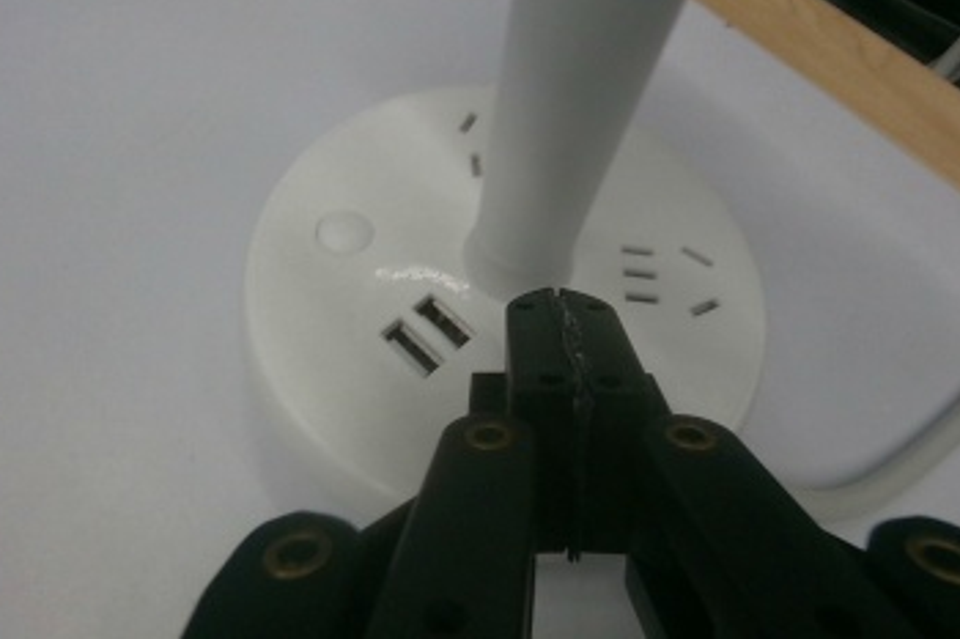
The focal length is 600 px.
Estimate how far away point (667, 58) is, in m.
0.223
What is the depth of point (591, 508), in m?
0.077
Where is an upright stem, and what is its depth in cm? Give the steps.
Location: (566, 133)
Opposite edges: (497, 98), (616, 148)
Span in the image = √((616 − 497)² + (148 − 98)²) = 129 px
Actual span ≈ 2.0 cm
Depth = focal length × actual span / span in the image = 600 × 2.0 / 129 = 9.3 cm
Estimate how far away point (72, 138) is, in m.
0.168
